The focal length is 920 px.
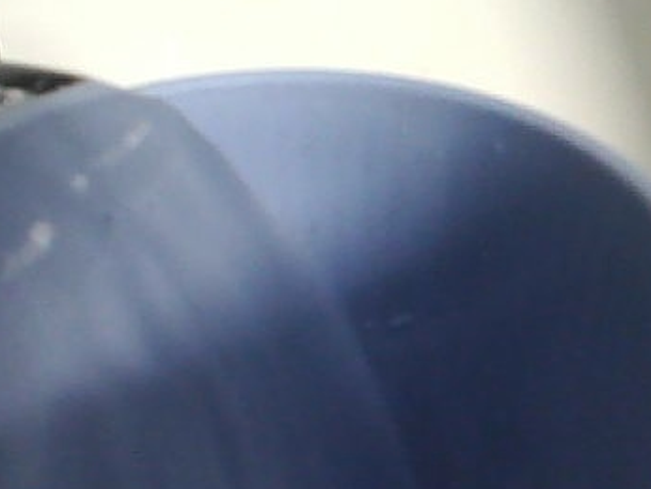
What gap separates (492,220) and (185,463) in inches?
2.21

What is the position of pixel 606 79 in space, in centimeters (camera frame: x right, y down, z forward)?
(9.9, -5.8, 33.3)

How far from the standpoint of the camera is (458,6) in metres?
0.354

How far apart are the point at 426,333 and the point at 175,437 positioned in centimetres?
3.9

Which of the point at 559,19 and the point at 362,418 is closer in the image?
the point at 362,418

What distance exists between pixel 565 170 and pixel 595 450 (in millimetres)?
33

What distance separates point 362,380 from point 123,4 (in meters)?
0.317

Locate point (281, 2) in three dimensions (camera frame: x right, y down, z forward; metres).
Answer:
(-0.018, -0.100, 0.383)

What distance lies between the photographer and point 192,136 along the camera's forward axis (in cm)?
12.3

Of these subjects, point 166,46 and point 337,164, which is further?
point 166,46

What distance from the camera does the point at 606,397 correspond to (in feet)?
0.348

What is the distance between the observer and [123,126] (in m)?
0.120

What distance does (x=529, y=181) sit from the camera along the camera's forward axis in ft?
0.374

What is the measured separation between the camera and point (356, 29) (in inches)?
14.55

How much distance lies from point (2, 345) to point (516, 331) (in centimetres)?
6.6

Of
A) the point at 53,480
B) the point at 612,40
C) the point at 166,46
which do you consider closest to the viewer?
the point at 53,480

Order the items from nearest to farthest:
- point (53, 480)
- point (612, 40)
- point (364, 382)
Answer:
point (53, 480), point (364, 382), point (612, 40)

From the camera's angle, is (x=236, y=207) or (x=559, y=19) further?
(x=559, y=19)

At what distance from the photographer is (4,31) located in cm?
43.9

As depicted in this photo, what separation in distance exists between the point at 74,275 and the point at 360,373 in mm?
46

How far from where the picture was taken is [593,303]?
0.109 metres

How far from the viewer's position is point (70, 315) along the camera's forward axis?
12.2 cm

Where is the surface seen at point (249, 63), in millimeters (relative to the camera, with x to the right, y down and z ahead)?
(-32, -77, 388)
